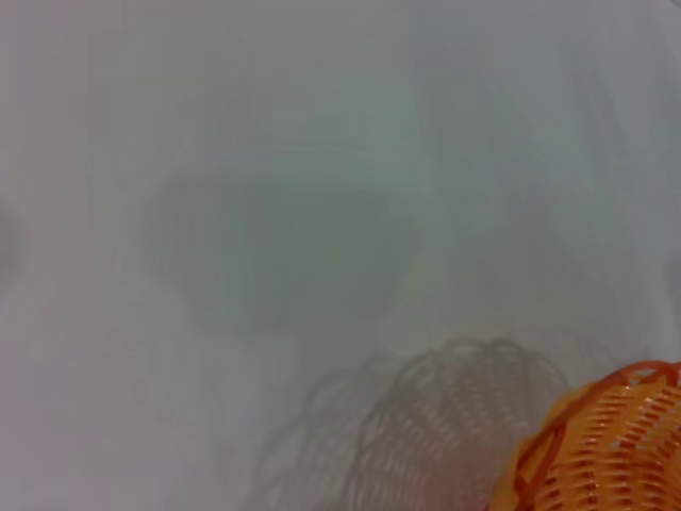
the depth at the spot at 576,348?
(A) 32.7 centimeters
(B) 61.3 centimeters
A
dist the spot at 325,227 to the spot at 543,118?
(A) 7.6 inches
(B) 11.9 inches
A
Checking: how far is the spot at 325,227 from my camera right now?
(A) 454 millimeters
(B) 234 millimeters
B
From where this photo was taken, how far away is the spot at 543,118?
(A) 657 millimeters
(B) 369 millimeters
B
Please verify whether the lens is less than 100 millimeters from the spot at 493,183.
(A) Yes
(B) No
B
